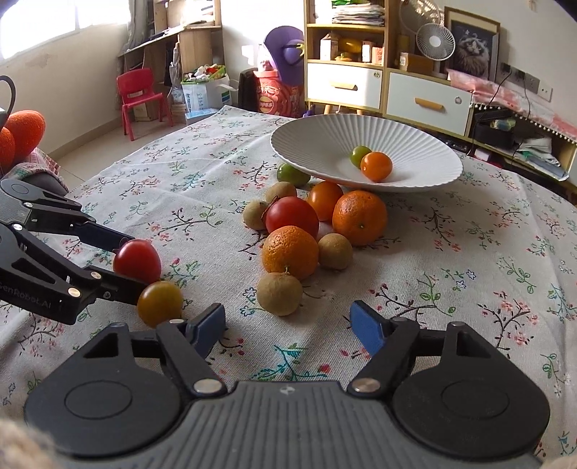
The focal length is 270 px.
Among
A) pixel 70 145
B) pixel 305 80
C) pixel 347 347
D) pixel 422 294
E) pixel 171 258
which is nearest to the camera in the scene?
pixel 347 347

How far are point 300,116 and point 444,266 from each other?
55.87 inches

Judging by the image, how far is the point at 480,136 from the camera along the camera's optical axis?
2.662 feet

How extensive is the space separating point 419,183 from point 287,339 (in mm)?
190

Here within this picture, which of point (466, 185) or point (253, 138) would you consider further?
point (253, 138)

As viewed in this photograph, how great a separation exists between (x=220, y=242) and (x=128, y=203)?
0.15m

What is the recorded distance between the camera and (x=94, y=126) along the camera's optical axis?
1741mm

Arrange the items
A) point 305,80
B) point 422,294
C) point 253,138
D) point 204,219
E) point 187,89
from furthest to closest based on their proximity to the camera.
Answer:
point 187,89 > point 305,80 > point 253,138 > point 204,219 > point 422,294

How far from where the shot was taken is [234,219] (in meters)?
0.23

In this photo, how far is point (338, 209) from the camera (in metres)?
0.19

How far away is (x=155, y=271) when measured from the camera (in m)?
0.17

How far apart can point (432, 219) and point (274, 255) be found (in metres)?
0.16

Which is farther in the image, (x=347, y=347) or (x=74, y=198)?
(x=74, y=198)

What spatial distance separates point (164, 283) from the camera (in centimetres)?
15.4

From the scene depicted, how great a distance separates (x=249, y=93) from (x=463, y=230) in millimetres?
1407

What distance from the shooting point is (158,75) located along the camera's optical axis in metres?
1.61

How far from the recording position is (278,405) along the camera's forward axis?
0.05 metres

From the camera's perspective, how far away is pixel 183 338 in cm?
7.7

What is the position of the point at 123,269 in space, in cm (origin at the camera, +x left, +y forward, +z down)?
(11.2, 16.0, 1.6)

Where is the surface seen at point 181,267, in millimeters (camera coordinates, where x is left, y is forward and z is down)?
(79, 193, 17)

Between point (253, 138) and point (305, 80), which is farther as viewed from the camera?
point (305, 80)

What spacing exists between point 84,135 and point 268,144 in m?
2.30

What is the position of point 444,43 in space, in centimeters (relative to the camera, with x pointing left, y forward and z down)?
(-67.2, 74.0, -85.3)
